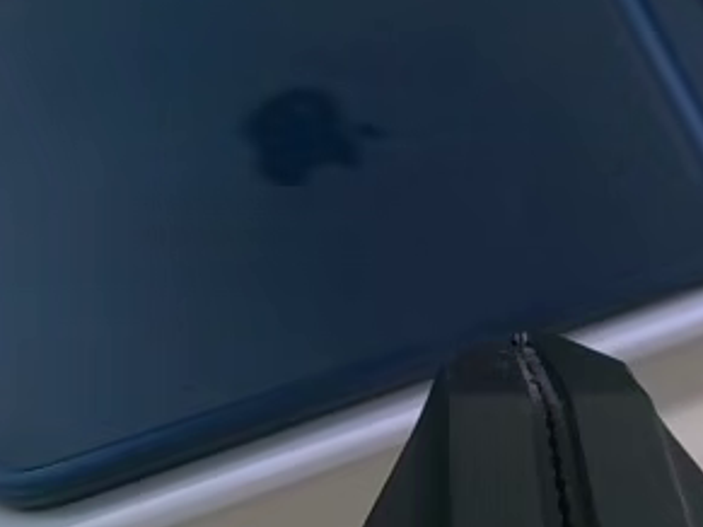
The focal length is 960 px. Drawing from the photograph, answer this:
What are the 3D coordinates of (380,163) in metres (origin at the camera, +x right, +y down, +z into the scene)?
(0.005, -0.015, 0.146)

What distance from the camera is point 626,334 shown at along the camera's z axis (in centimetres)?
14.6

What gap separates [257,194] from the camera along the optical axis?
0.14 meters

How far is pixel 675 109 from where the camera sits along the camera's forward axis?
0.16 metres

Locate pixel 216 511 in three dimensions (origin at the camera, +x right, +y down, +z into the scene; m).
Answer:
(-0.019, 0.035, 0.135)

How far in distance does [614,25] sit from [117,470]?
0.11m

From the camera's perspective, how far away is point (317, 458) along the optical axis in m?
0.14

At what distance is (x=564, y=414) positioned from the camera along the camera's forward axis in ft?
0.25

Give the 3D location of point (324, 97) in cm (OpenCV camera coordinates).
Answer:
(-0.4, -2.5, 14.9)

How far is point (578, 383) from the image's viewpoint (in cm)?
7.8

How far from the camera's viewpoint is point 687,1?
0.17 meters

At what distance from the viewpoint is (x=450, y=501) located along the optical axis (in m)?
0.07

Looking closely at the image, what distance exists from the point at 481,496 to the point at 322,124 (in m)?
0.09

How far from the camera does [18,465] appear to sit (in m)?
0.12
